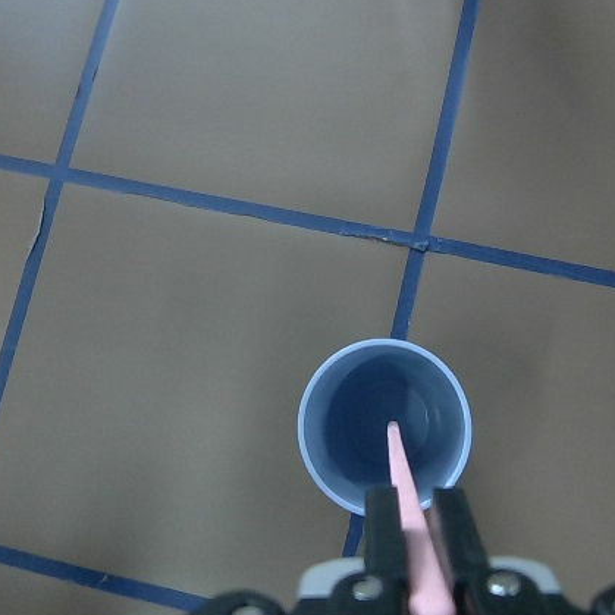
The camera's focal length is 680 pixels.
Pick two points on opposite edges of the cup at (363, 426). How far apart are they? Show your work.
Physical size ~ 7.8 cm
Endpoints: (299, 434), (469, 415)
Apparent size = sqrt((469 - 299)**2 + (434 - 415)**2) = 171 px
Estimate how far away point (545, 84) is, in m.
0.44
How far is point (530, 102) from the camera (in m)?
0.44
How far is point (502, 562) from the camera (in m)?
0.12
